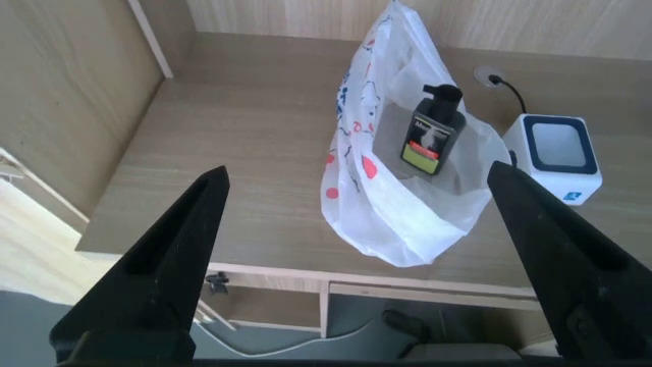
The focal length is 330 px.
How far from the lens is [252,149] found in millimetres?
504

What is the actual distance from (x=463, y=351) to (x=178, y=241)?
1089 millimetres

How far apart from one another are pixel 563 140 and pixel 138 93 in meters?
0.63

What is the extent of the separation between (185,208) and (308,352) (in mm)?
1013

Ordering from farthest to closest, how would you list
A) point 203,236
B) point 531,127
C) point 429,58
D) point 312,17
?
point 312,17 > point 429,58 > point 531,127 > point 203,236

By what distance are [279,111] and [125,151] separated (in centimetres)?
24.6

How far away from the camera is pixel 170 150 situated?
0.50 m

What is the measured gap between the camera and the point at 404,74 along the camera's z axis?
1.737 ft

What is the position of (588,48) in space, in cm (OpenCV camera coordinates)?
(49.9, -27.1, 62.8)

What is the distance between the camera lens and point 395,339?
1.02 meters

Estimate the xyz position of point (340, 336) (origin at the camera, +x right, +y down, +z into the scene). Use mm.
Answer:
(52, 436, 1020)

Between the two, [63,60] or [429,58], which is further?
[429,58]

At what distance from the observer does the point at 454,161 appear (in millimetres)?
483

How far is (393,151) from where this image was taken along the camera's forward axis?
0.51 metres

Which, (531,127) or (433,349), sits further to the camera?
(433,349)

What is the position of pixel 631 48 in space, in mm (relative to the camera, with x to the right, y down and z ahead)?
(575, -269, 624)

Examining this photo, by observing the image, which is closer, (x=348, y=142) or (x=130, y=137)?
(x=348, y=142)

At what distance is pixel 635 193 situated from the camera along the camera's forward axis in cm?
48.3

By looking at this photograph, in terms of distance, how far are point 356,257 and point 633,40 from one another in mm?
669

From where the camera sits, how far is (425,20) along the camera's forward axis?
611mm

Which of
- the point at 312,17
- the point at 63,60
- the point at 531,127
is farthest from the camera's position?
the point at 312,17

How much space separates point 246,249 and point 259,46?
0.42 meters

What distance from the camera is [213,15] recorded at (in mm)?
633
